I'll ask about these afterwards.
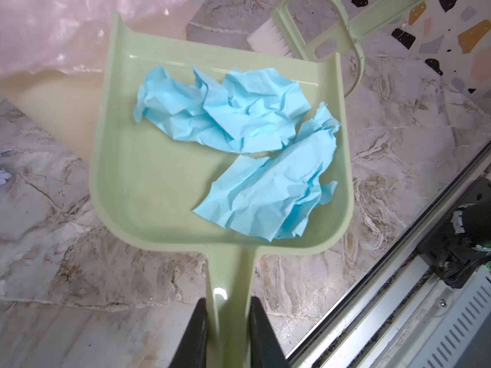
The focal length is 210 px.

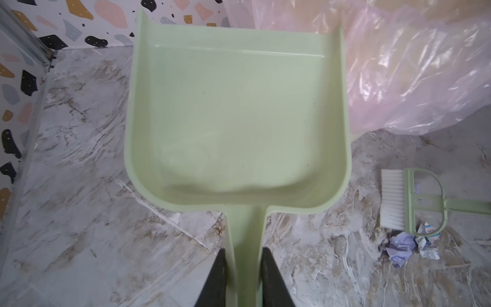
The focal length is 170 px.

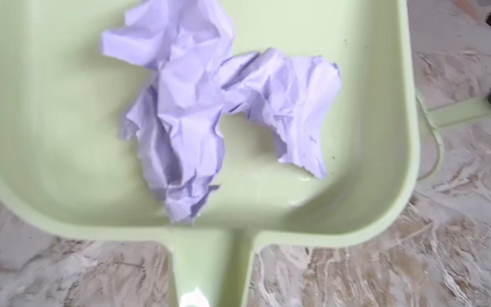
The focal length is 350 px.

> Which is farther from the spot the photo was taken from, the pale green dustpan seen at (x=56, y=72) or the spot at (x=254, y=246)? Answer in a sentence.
That would be the pale green dustpan seen at (x=56, y=72).
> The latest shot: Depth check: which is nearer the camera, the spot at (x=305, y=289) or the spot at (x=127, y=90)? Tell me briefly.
The spot at (x=127, y=90), I think.
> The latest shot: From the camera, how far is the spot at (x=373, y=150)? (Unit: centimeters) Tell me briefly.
Looks like 13 cm.
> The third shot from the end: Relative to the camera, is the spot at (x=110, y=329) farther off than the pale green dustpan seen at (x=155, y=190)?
yes
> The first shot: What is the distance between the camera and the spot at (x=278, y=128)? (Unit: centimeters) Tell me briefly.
Depth: 12 cm.
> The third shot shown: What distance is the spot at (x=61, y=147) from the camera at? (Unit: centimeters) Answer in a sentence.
The depth is 11 cm.
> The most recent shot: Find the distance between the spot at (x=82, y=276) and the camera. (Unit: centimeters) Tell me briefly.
Depth: 40 cm.
